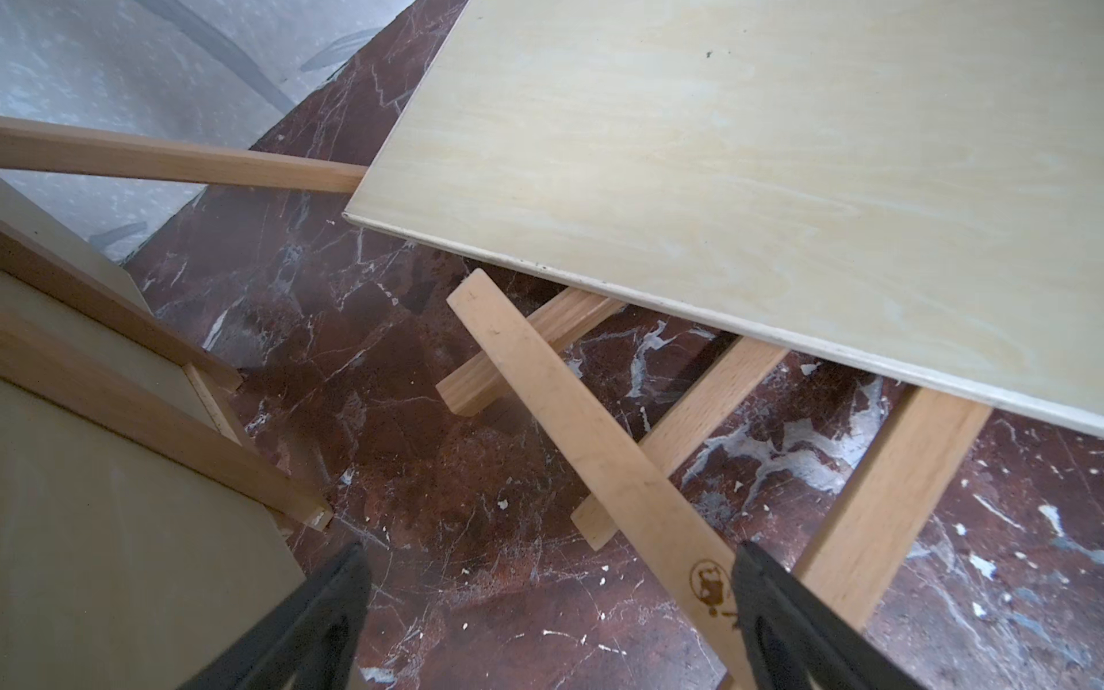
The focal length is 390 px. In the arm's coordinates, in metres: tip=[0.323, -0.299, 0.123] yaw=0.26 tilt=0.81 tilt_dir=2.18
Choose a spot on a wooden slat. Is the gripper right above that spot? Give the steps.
Wooden slat: at (117, 154)
Where the gripper would land: (627, 509)
Gap right in the image ≈ -0.183 m
Gap up in the image ≈ 0.142 m
Image right, in the arm's axes = (cos(yaw), sin(yaw)) = (cos(0.26), sin(0.26)) = (0.966, 0.257)
Image up, in the arm's axes = (-sin(yaw), cos(yaw)) = (-0.257, 0.966)
Move = gap right × image right + gap up × image up = -0.183 × (0.966, 0.257) + 0.142 × (-0.257, 0.966) = (-0.213, 0.090) m
New position = tip + move = (0.323, -0.299) + (-0.213, 0.090) = (0.110, -0.209) m
Length of the move = √((-0.213)² + 0.090²) = 0.231 m
Lined up (within 0.02 m)? 0.231 ≥ 0.02, so no
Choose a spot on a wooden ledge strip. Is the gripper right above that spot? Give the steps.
Wooden ledge strip: at (577, 310)
Where the gripper would land: (627, 509)
Gap right in the image ≈ -0.012 m
Gap up in the image ≈ 0.089 m
Image right, in the arm's axes = (cos(yaw), sin(yaw)) = (cos(0.26), sin(0.26)) = (0.966, 0.257)
Image up, in the arm's axes = (-sin(yaw), cos(yaw)) = (-0.257, 0.966)
Move = gap right × image right + gap up × image up = -0.012 × (0.966, 0.257) + 0.089 × (-0.257, 0.966) = (-0.034, 0.083) m
New position = tip + move = (0.323, -0.299) + (-0.034, 0.083) = (0.289, -0.216) m
Length of the move = √((-0.034)² + 0.083²) = 0.090 m
Lined up (within 0.02 m)? 0.090 ≥ 0.02, so no
